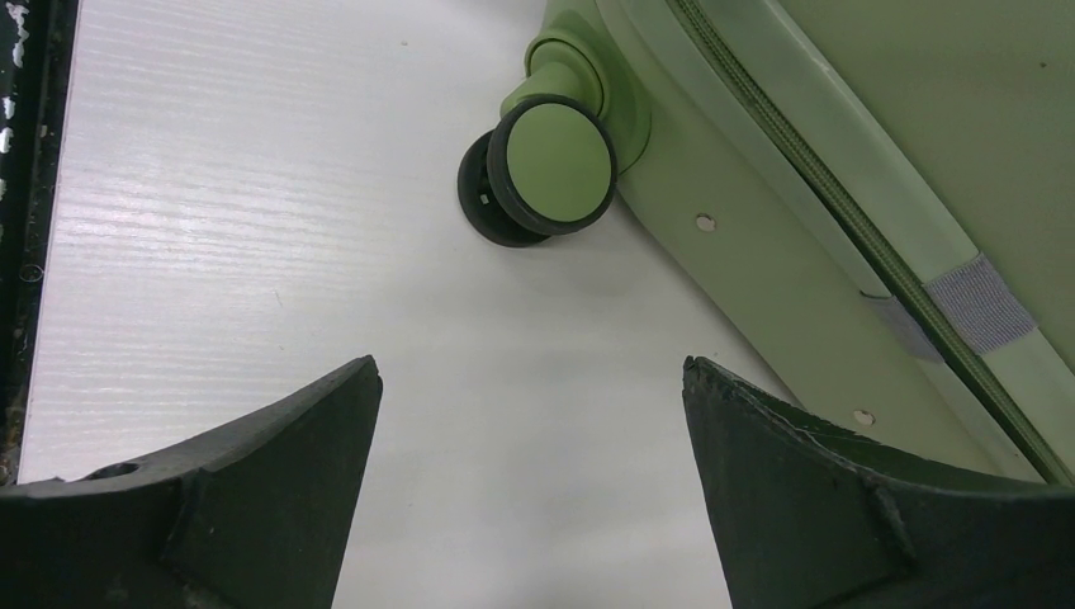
### Which would be the incorrect pick if the instruction was 'take the one on the right in this view', the zip at (879,253) or the caster wheel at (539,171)?
The caster wheel.

### If the picture were rotated 90 degrees to the right, would the caster wheel sit below or above the zip at (879,253)?
Above.

